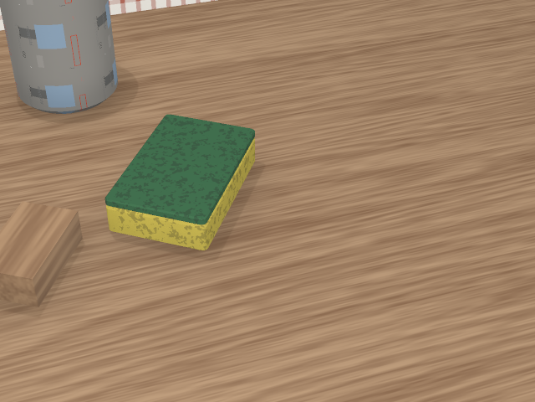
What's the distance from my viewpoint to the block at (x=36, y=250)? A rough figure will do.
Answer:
About 21 in.
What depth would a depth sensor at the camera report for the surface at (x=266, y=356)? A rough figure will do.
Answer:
20 in, roughly.
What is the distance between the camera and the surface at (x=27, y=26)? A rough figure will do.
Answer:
I'd estimate 26 in.
